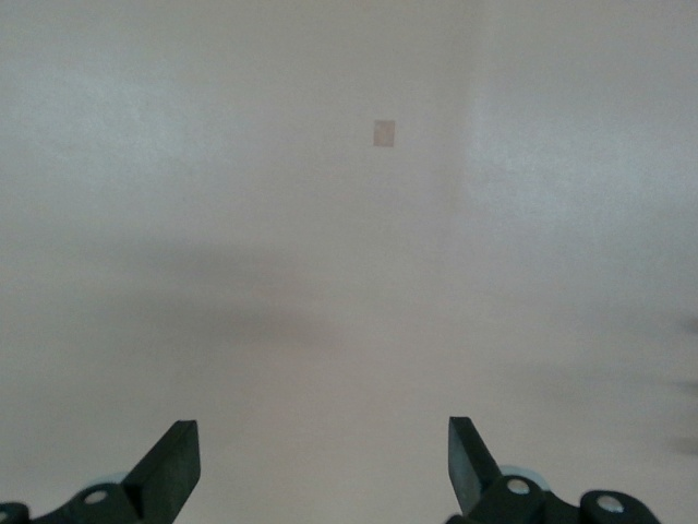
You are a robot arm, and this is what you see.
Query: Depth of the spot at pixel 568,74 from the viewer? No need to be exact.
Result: approximately 47 cm
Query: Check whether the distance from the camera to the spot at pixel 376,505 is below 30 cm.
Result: no
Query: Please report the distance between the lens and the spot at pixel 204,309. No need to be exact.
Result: approximately 53 cm
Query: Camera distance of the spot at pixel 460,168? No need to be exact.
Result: approximately 49 cm
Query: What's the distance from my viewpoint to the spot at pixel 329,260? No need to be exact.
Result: approximately 51 cm
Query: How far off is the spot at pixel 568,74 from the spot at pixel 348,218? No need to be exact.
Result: approximately 29 cm
